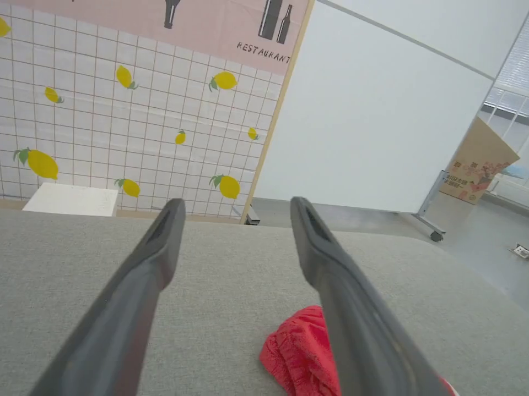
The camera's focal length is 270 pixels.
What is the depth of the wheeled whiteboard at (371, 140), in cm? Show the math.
True size ≈ 76.2 cm
Opposite edges: (350, 206), (404, 39)
Apparent size = √((404 − 350)² + (206 − 39)²) = 176 px
Distance from the camera = focal length × true size ÷ apparent size = 270 × 76.2 ÷ 176 = 116.9 cm
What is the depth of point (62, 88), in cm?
71.0
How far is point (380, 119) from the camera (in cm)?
116.8
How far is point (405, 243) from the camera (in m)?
0.574
